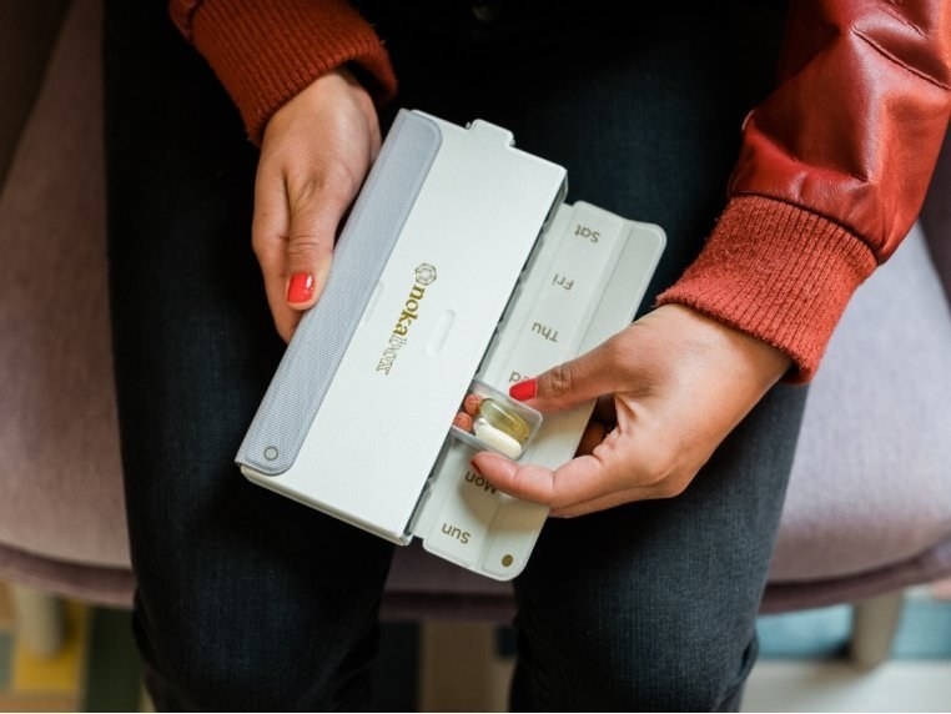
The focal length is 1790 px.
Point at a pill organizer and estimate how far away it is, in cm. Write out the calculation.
Location: (446, 338)
Opposite edges: (356, 526), (532, 155)
Size in the image = sqrt((532 - 356)**2 + (526 - 155)**2) = 411 px
True size ~ 18.0 cm
Depth = focal length * true size / size in the image = 1790 * 18.0 / 411 = 78.4 cm
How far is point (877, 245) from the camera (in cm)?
77.4
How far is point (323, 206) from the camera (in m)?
0.788
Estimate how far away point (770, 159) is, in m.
0.778
